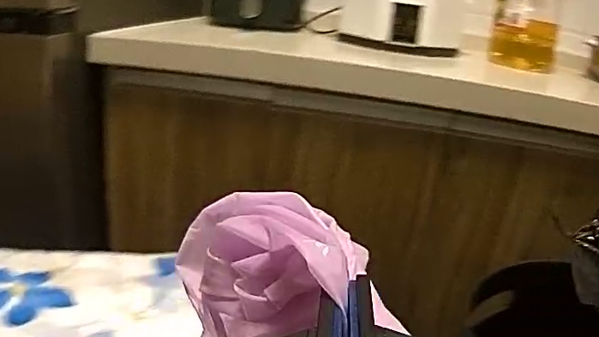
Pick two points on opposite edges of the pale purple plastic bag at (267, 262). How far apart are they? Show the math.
Actual span ~ 4.8 cm
Edge pixels: (200, 317), (327, 214)
Span in the image = sqrt((327 - 200)**2 + (317 - 214)**2) = 164 px
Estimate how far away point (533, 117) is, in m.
0.79
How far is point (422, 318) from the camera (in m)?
0.95
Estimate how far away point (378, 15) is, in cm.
100.9
